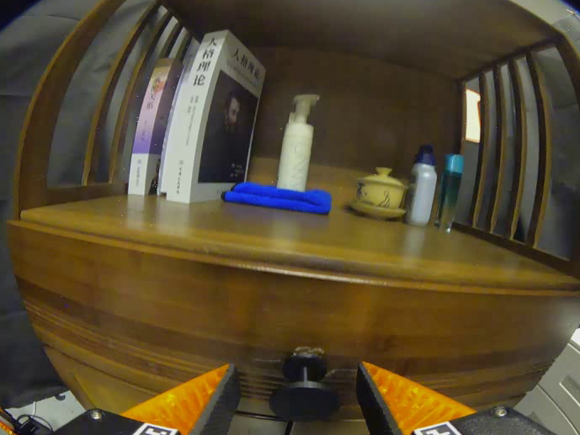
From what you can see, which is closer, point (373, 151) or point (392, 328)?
point (392, 328)

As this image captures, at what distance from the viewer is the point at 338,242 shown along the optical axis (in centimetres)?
18.1

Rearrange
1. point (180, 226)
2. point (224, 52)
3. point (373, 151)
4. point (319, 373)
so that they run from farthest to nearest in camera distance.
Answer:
point (373, 151) > point (224, 52) > point (180, 226) > point (319, 373)

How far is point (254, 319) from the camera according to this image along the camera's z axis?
0.451 feet

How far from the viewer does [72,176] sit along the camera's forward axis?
225mm

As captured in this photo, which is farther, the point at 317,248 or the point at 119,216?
the point at 119,216

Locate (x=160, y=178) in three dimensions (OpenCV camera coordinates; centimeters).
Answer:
(-16.8, -6.2, 33.0)

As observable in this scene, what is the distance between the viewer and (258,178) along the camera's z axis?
480 millimetres

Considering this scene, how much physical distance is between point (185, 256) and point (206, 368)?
0.273ft

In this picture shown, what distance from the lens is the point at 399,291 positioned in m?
0.135

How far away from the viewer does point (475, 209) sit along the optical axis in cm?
36.9

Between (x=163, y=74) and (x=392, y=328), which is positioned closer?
(x=392, y=328)

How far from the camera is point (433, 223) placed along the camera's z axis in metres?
0.404

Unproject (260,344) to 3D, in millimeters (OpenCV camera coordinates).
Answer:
(-17, 81, 139)

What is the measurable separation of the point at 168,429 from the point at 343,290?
0.362ft

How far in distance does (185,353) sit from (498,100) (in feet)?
1.732

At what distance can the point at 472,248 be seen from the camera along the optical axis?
9.39 inches

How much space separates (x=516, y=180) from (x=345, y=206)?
0.287 meters

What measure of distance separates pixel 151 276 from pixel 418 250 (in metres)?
0.186

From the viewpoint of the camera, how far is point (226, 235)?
0.531ft

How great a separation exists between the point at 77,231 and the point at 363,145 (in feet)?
1.490

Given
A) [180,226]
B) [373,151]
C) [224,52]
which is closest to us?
[180,226]

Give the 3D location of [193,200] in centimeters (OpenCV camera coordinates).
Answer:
(-11.0, -2.4, 30.0)
